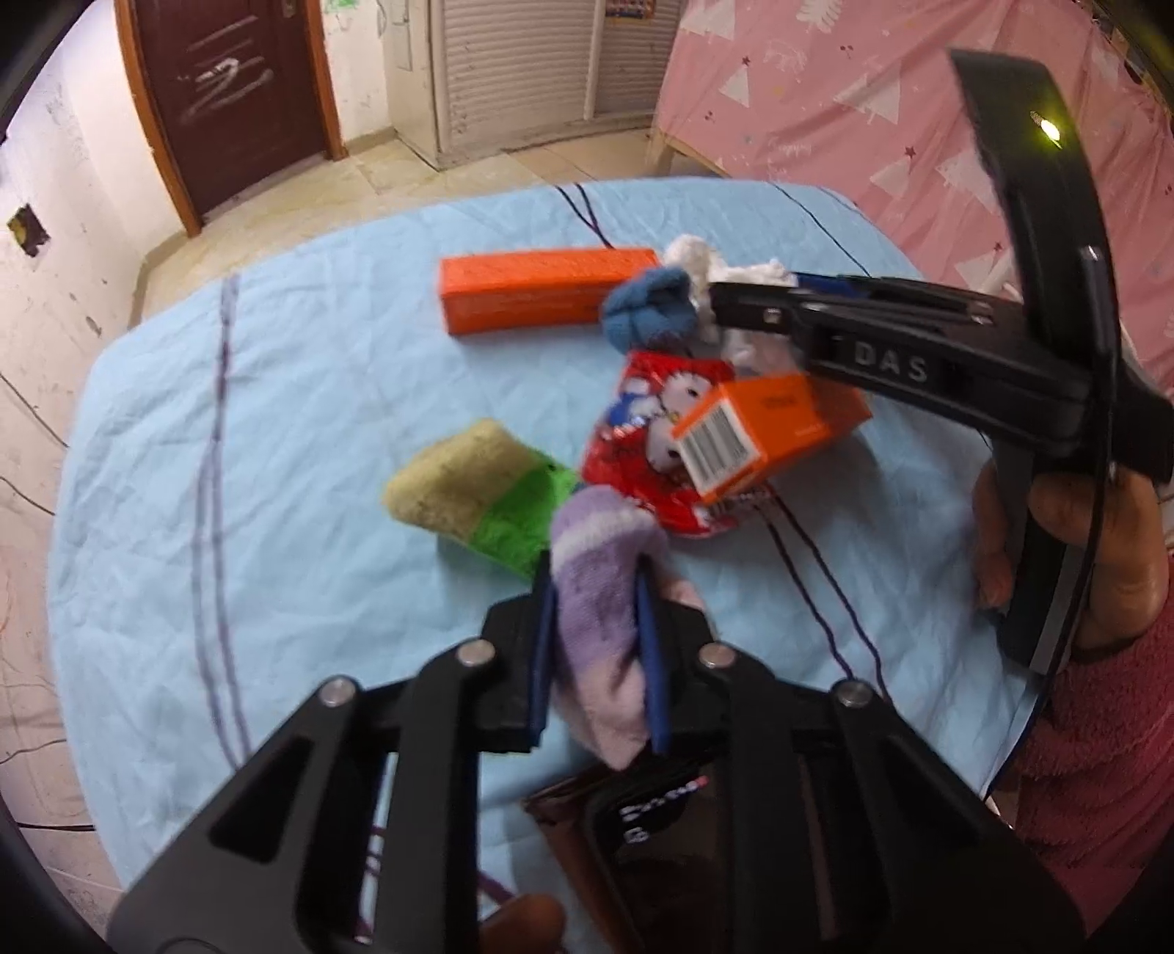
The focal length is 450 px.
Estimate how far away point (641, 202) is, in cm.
23.4
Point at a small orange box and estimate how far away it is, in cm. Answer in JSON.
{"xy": [507, 289], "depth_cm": 16.0}
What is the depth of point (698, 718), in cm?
6.4
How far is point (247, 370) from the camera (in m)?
0.157
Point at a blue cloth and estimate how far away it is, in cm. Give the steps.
Location: (650, 310)
Endpoints: (600, 321), (690, 302)
Apparent size = √((690 − 600)² + (321 − 302)²) = 92 px
Real size ≈ 3.4 cm
Depth = focal length × real size / apparent size = 450 × 3.4 / 92 = 16.6 cm
